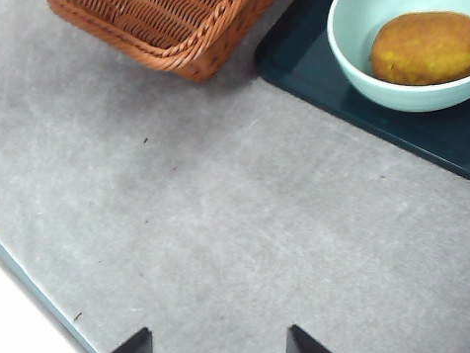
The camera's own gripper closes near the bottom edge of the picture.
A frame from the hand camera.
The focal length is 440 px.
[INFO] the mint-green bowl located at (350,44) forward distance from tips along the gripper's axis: 23.5 cm
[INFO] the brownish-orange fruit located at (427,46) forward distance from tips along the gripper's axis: 19.9 cm
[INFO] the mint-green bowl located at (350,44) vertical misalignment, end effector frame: 8.3 cm up
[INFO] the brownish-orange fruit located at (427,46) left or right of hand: right
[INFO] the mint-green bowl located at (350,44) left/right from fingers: 9.2 cm to the right
